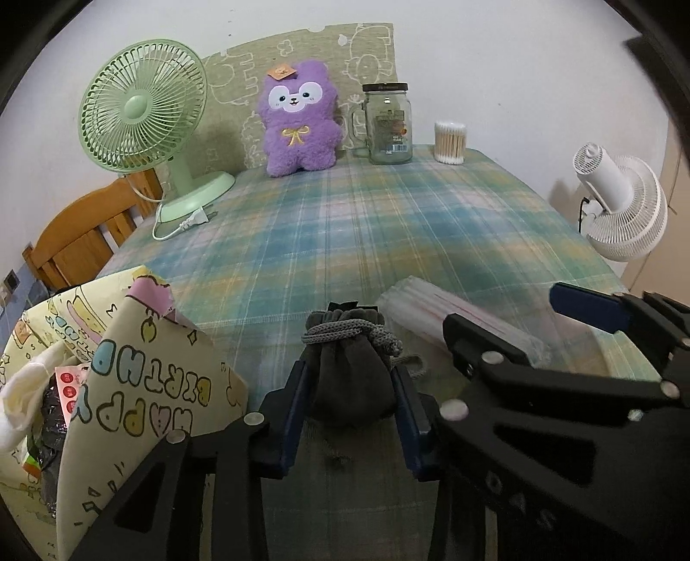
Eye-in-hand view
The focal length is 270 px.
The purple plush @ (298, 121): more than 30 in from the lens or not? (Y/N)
N.
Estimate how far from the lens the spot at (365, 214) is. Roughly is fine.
About 11 in.
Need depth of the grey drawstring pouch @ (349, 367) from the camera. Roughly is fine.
About 4 in.
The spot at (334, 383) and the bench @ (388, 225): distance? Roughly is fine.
About 8 in.
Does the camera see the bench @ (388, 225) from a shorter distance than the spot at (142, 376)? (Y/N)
N.
